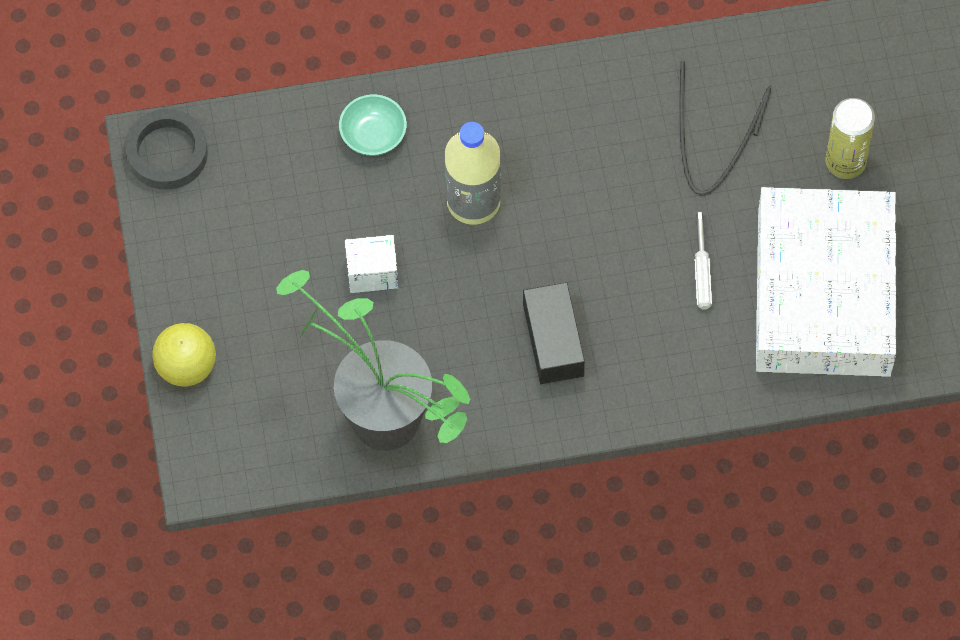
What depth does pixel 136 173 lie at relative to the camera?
4892 mm

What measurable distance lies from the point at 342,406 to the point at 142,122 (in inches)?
20.43

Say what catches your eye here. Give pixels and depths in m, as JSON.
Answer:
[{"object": "can", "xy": [850, 138], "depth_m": 4.786}]

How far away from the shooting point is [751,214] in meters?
4.88

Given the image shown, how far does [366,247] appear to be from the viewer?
480.1 centimetres

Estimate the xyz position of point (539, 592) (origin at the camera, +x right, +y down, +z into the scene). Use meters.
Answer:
(0.085, 0.390, 5.419)

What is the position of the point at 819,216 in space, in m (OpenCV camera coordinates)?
(0.430, -0.131, 4.797)

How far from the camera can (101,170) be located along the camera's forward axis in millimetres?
5698

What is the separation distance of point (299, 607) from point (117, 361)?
47.2 cm

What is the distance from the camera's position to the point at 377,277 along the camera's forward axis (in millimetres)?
4802

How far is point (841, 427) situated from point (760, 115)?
74.3 cm

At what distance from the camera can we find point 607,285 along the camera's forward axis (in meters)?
4.84

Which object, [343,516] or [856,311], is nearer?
[856,311]

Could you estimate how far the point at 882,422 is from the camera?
5.52m

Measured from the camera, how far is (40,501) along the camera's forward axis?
5483mm

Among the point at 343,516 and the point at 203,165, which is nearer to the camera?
the point at 203,165

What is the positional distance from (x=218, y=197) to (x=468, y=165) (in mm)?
360
